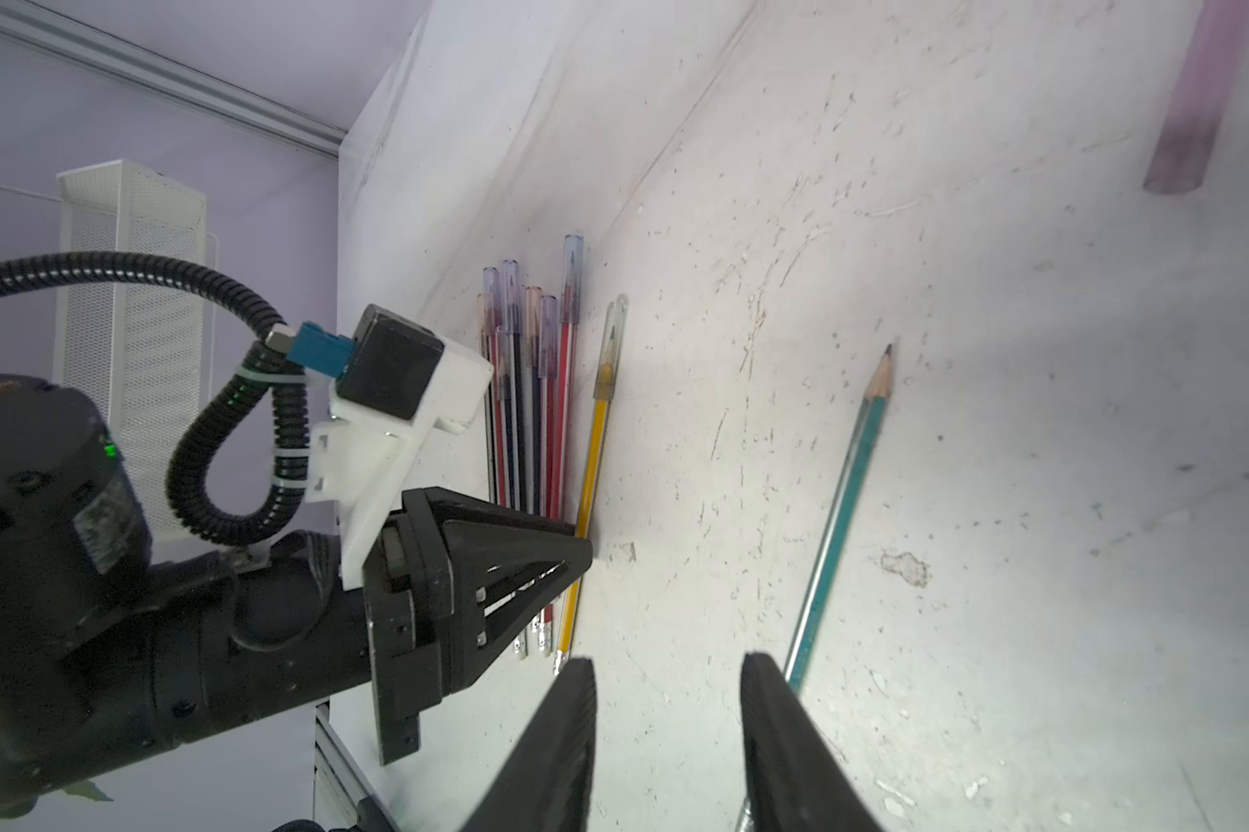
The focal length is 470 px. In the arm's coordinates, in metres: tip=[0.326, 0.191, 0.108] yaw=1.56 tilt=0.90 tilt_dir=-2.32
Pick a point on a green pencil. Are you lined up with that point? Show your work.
Green pencil: pixel (836, 511)
Where the gripper would land, going straight down: (851, 589)
Offset right in the picture ≈ -0.002 m
Offset up in the picture ≈ 0.025 m
Picture right, in the arm's axes = (cos(yaw), sin(yaw)) = (cos(1.56), sin(1.56)) = (0.011, 1.000)
Picture up, in the arm's axes = (-sin(yaw), cos(yaw)) = (-1.000, 0.011)
Move = offset right * picture right + offset up * picture up = -0.002 * (0.011, 1.000) + 0.025 * (-1.000, 0.011) = (-0.025, -0.002) m
New position = tip + move = (0.326, 0.191) + (-0.025, -0.002) = (0.301, 0.189) m
Length of the move = sqrt((-0.025)^2 + (-0.002)^2) = 0.025 m
Lined up (within 0.02 m)? 0.025 >= 0.02, so no
